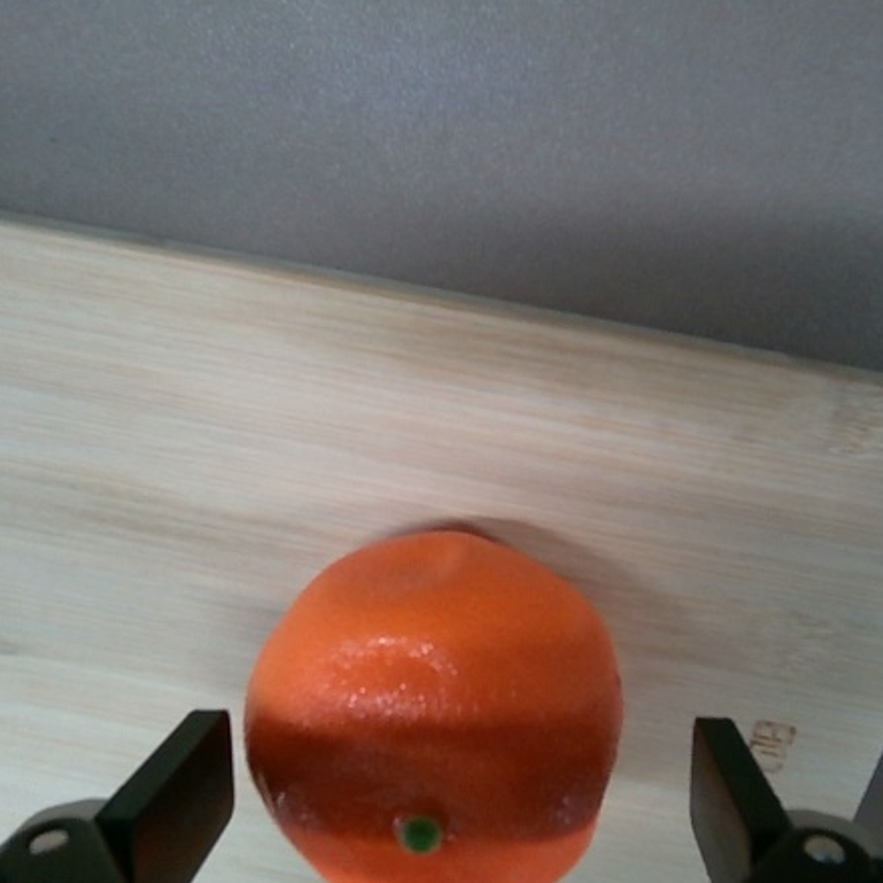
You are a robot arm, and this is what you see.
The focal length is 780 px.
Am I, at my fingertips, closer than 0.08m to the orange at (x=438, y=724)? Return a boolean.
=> true
